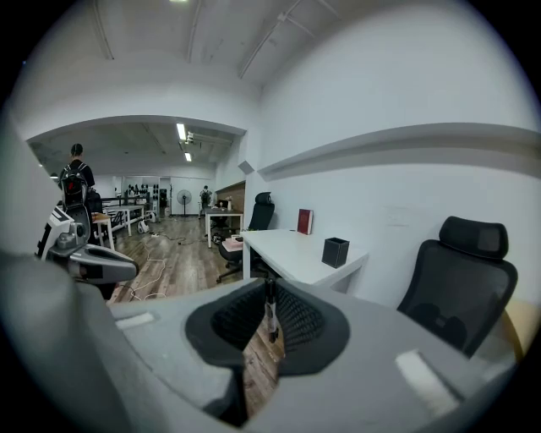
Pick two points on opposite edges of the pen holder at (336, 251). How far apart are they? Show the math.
True span ≈ 11.6 cm
Opposite edges: (322, 250), (347, 255)
Span in pixels = sqrt((347 - 322)^2 + (255 - 250)^2) = 25 px
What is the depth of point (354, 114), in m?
0.607
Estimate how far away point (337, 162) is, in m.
0.916
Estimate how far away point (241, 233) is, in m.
1.052
